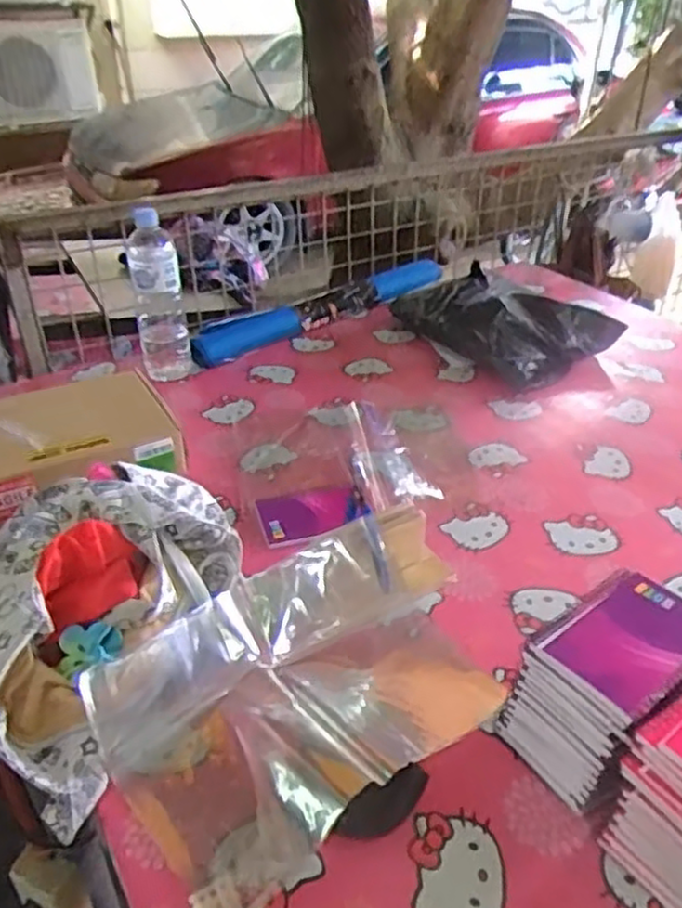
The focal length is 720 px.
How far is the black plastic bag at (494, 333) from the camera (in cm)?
128.9
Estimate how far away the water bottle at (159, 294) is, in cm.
117.7
